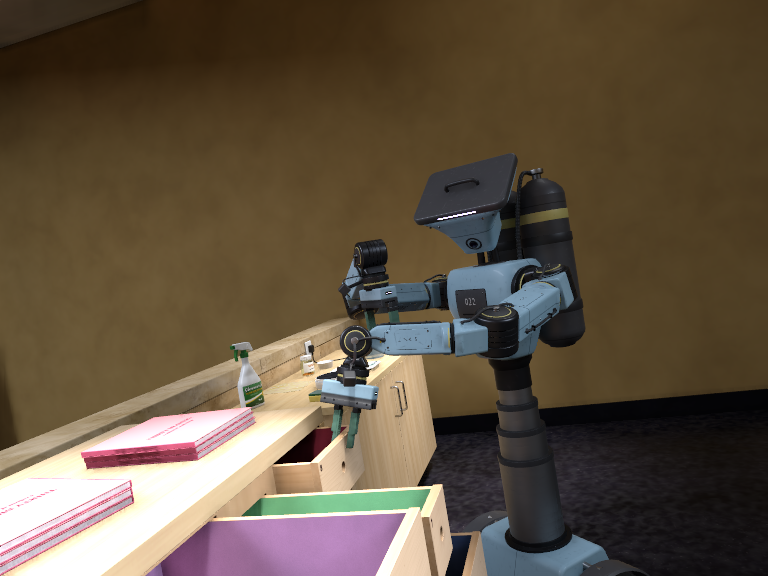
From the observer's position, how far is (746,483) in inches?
103.34

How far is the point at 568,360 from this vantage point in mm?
3804

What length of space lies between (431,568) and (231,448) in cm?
45.4

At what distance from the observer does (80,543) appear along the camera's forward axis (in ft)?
2.545

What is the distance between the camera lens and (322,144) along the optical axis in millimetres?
4117

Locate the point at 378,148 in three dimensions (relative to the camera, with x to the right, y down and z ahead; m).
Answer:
(-0.038, -0.962, 4.014)

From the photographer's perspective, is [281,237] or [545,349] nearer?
[545,349]

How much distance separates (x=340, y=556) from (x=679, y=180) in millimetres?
3441

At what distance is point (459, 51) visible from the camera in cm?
381.6

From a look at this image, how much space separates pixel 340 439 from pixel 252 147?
3.461m

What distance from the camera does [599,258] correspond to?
12.138ft

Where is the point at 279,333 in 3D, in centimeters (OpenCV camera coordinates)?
(-77.8, 33.9, 433.2)

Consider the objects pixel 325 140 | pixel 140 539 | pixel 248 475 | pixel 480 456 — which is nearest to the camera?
pixel 140 539

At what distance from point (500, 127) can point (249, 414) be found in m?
3.033

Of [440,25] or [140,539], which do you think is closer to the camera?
[140,539]

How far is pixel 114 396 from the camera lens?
477.1 centimetres

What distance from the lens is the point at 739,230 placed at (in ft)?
11.416

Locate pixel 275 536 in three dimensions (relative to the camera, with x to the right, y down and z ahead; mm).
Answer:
(-161, 369, 865)

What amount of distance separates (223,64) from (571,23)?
242.8 centimetres

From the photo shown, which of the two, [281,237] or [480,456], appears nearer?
[480,456]

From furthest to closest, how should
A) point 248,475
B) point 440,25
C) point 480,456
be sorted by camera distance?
point 440,25 > point 480,456 > point 248,475

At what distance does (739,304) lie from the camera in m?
3.514

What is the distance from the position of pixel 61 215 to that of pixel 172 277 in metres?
1.134
